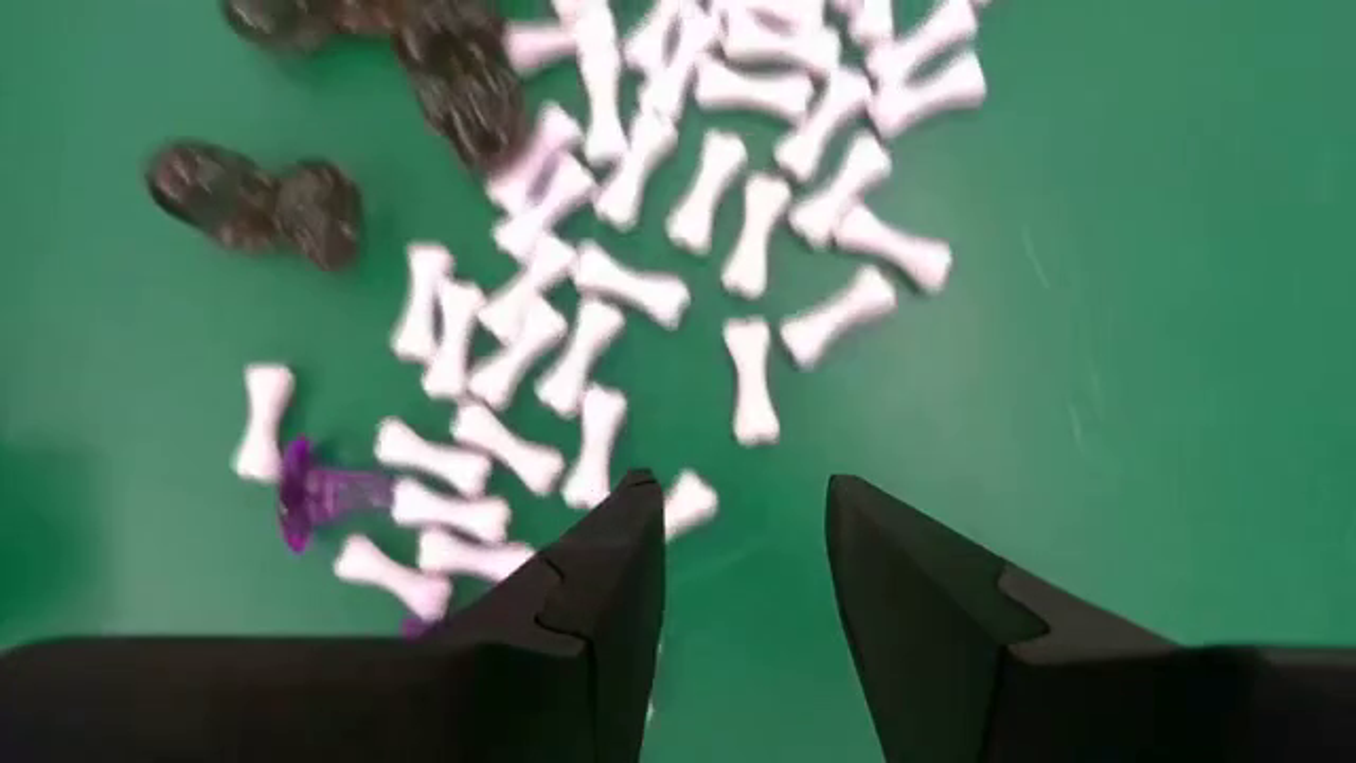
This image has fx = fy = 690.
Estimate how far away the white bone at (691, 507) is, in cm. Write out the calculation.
Actual size ≈ 1.2 cm
Opposite edges: (691, 471), (691, 528)
Apparent size = 528 - 471 = 57 px
Depth = focal length × actual size / apparent size = 690 × 1.2 / 57 = 14.5 cm
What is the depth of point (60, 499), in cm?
15.4
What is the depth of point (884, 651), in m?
0.08
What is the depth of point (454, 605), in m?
0.15
